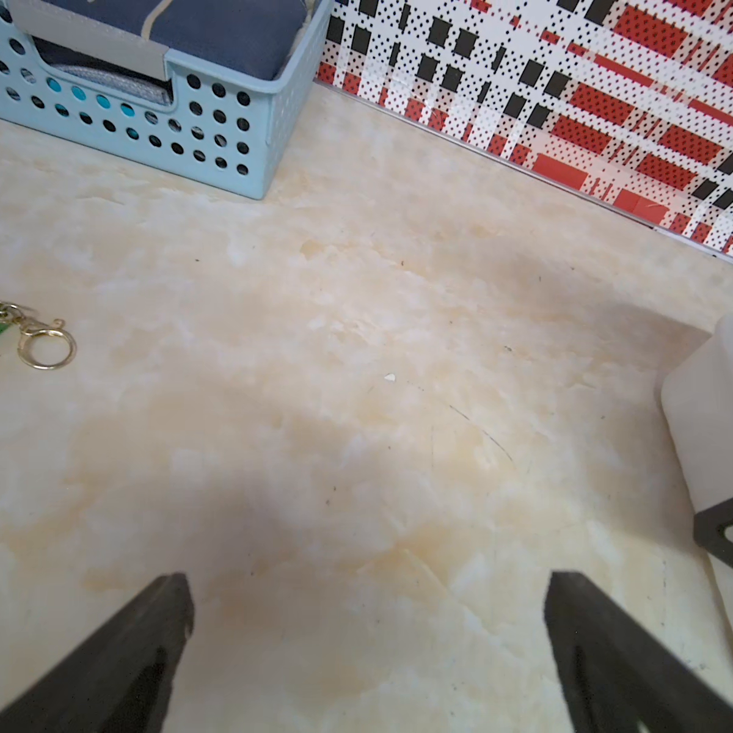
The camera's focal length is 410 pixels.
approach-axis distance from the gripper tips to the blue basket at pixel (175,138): 25 centimetres
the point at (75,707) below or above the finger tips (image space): below
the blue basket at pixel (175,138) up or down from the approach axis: up
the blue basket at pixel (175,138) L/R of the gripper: left
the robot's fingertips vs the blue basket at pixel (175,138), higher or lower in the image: lower
